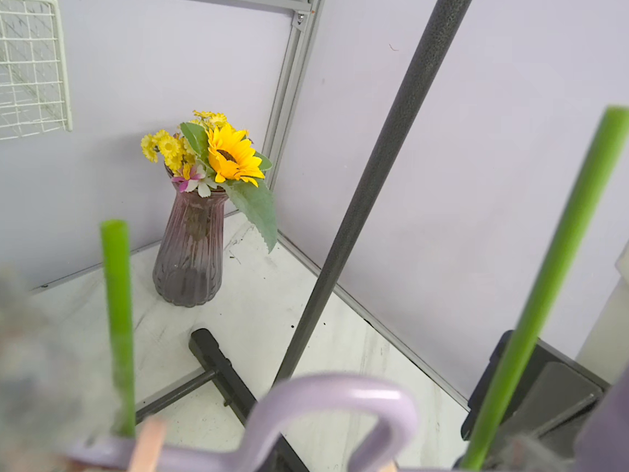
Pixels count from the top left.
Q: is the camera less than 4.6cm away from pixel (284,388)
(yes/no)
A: no
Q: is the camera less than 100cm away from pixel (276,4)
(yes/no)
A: yes
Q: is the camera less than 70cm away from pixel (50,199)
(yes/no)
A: yes
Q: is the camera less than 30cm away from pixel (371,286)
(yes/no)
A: no
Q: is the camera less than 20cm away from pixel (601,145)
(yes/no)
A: yes
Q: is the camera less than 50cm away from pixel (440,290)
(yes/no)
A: no
